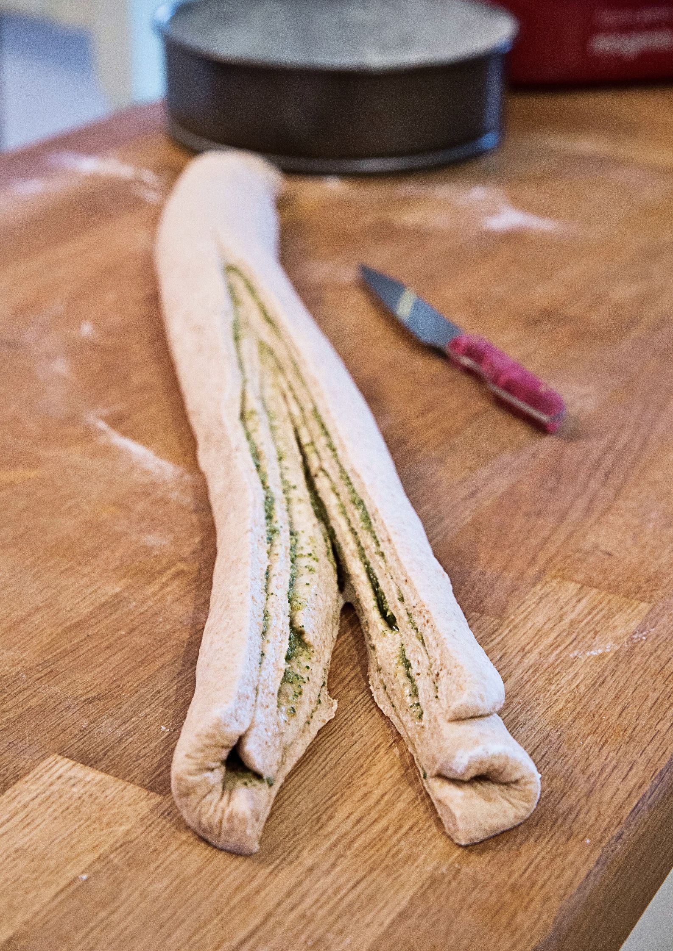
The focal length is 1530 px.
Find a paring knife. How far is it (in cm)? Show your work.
Location: (470, 352)
Edge pixels: (360, 270), (560, 420)
Size in pixels = √((560 − 360)² + (420 − 270)²) = 250 px
Real size ≈ 14.5 cm
Depth = focal length × real size ÷ size in pixels = 1530 × 14.5 ÷ 250 = 88.7 cm
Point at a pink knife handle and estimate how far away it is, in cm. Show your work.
Location: (508, 381)
Edge pixels: (453, 338), (560, 420)
Size in pixels = √((560 − 453)² + (420 − 338)²) = 135 px
Real size ≈ 7.7 cm
Depth = focal length × real size ÷ size in pixels = 1530 × 7.7 ÷ 135 = 87.3 cm
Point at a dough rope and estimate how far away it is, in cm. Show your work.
Location: (308, 542)
Edge pixels: (194, 162), (461, 841)
Size in pixels = √((461 − 194)² + (841 − 162)²) = 730 px
Real size ≈ 34.4 cm
Depth = focal length × real size ÷ size in pixels = 1530 × 34.4 ÷ 730 = 72.1 cm
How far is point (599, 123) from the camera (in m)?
1.284
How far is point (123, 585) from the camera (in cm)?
74.9
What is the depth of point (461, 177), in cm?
117.9
